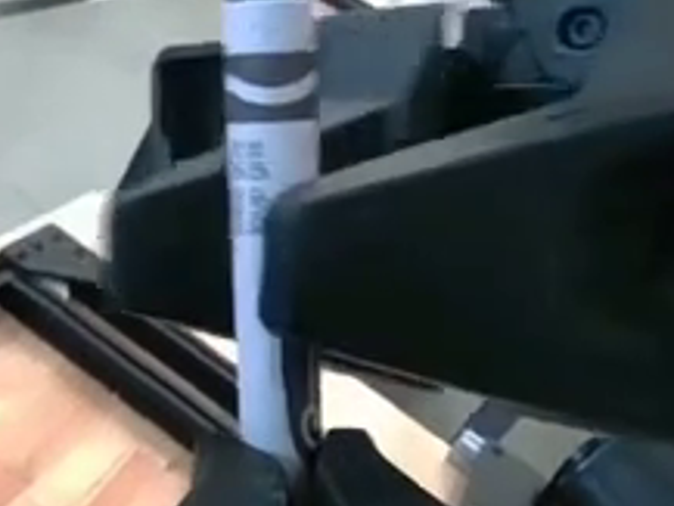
the point at (486, 29) depth: 7 in.
the point at (132, 144) distance to camera: 114 in.
the point at (132, 346) camera depth: 24 in.
distance from camera to the point at (309, 321): 4 in.
closer to viewer the point at (650, 17) vs the point at (560, 72): The point at (650, 17).
dist the point at (560, 72) to the point at (309, 321): 4 in.
distance from camera to the point at (414, 94): 6 in.
straight-line distance the point at (650, 17) to the point at (132, 346): 20 in.
